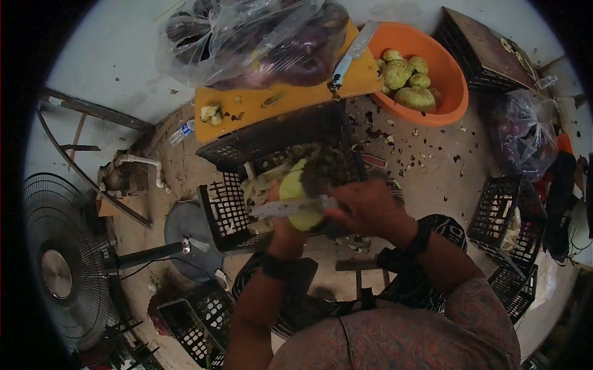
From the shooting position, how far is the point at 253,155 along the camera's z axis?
700 mm

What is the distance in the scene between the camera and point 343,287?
2.370ft

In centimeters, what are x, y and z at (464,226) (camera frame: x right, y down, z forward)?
(70.7, 14.3, 67.2)

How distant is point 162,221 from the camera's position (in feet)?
2.636

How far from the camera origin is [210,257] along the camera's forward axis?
28.62 inches

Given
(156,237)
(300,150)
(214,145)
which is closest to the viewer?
(214,145)

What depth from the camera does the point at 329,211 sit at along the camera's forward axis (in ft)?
0.870

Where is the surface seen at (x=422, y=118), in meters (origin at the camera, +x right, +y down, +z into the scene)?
(0.350, -0.249, 0.500)

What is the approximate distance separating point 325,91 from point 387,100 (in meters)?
0.228

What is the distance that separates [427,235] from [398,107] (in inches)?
17.73

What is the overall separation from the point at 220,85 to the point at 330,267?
0.733 m

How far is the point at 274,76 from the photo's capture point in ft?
1.141

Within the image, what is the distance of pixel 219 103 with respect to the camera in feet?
1.589

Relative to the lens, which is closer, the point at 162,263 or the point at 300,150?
the point at 300,150

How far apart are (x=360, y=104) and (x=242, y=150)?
51.1cm

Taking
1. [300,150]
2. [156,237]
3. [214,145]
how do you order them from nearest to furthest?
[214,145] → [300,150] → [156,237]

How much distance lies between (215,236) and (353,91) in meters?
0.587

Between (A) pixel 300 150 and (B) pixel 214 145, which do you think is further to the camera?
(A) pixel 300 150

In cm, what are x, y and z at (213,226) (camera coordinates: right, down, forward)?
(-31.5, 9.6, 53.9)

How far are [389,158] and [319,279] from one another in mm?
576

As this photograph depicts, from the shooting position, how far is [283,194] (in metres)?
0.288

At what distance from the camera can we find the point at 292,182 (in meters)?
0.282
